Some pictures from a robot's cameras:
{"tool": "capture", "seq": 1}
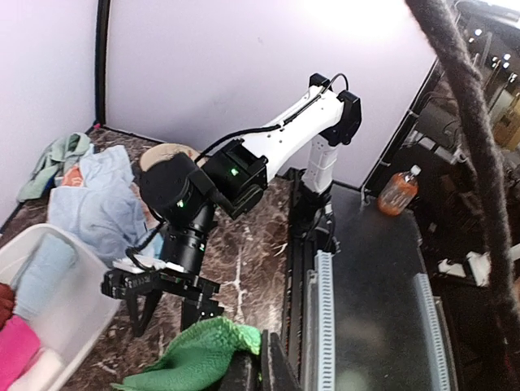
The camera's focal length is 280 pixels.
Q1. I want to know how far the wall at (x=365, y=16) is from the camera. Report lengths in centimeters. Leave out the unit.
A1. 60.6

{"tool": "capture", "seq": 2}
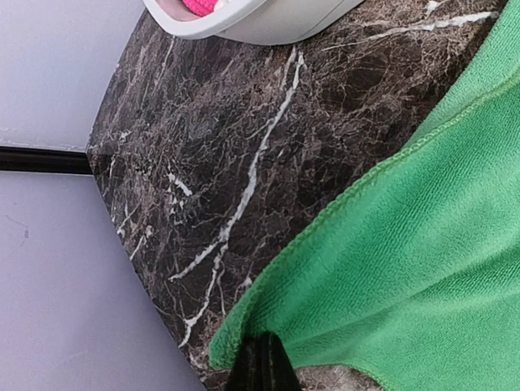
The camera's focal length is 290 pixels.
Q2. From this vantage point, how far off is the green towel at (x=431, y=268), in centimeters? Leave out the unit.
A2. 11.8

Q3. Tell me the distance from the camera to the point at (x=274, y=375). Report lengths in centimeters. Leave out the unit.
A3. 6.7

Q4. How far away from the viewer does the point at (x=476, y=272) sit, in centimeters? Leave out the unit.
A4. 11.0

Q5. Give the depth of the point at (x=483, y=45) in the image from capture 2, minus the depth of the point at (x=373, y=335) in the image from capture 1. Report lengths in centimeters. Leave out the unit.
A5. -47.8

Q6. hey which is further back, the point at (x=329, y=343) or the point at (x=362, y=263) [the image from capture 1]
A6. point at (x=362, y=263)

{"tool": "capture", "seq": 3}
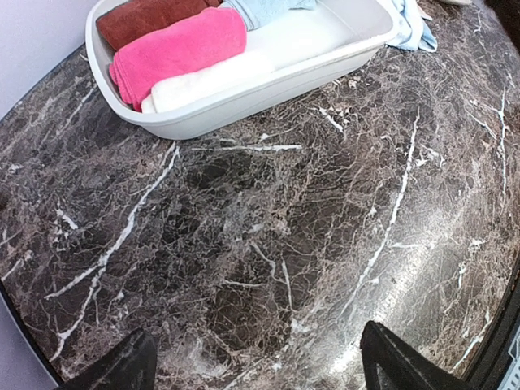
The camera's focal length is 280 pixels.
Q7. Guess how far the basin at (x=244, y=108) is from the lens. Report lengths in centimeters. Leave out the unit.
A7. 26.1

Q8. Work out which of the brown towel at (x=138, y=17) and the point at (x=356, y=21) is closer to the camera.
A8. brown towel at (x=138, y=17)

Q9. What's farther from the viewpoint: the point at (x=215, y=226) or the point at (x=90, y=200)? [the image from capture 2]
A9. point at (x=90, y=200)

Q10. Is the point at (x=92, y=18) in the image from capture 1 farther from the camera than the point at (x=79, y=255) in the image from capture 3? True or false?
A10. true

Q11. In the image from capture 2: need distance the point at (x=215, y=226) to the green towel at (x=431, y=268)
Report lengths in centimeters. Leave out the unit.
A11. 15.8

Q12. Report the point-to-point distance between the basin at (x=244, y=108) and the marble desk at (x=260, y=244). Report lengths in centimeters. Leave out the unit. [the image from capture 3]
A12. 13.1

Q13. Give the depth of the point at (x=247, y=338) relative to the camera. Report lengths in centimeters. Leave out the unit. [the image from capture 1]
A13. 8.1

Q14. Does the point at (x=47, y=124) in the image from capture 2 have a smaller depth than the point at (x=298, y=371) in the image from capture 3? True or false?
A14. false

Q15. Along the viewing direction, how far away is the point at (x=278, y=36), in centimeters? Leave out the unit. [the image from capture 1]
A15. 68.8

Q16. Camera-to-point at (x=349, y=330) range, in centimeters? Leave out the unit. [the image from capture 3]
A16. 23.2

